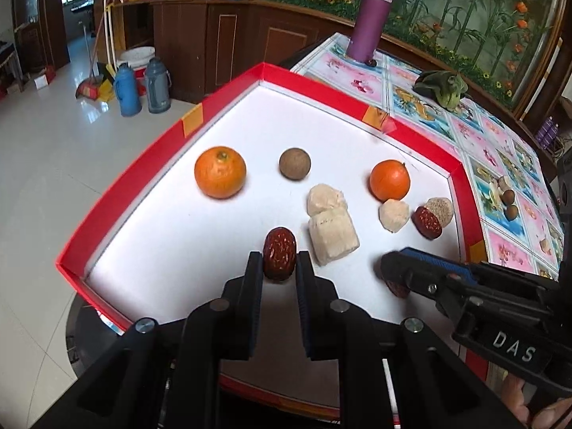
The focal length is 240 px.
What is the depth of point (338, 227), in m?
0.127
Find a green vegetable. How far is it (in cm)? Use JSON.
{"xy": [444, 88], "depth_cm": 36.4}
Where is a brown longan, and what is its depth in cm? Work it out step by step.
Position in the image: (294, 163)
Opposite edges: (294, 147), (294, 181)
Apparent size = 181 - 147 = 34 px
Physical size ≈ 2.2 cm
Distance from the camera = focal length · physical size / apparent size = 240 · 2.2 / 34 = 15.5 cm
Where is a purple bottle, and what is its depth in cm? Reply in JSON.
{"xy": [371, 17], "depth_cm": 35.9}
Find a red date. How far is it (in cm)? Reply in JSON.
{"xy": [426, 222], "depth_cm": 16.2}
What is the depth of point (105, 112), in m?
1.304
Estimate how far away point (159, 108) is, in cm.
133.2
